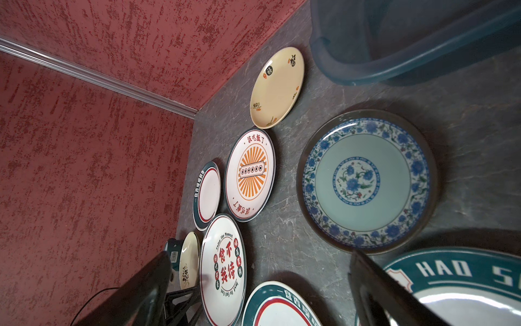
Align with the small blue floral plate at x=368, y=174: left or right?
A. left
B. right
B.
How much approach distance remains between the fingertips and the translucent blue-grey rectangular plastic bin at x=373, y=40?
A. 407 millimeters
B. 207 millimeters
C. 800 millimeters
B.
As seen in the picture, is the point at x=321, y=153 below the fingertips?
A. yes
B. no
B.
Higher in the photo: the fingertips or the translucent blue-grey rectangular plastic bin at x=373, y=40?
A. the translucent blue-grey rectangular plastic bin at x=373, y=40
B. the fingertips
A.
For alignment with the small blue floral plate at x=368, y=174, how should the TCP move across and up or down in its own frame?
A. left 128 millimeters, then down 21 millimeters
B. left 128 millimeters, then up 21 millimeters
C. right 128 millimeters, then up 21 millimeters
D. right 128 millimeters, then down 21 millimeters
D.
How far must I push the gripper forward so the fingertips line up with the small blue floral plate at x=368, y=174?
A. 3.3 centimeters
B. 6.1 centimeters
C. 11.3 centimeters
C.
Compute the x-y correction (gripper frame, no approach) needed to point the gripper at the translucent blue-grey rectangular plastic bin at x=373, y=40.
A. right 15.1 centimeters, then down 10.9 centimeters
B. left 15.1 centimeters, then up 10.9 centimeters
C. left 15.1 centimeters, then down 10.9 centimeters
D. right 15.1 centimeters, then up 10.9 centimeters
D.
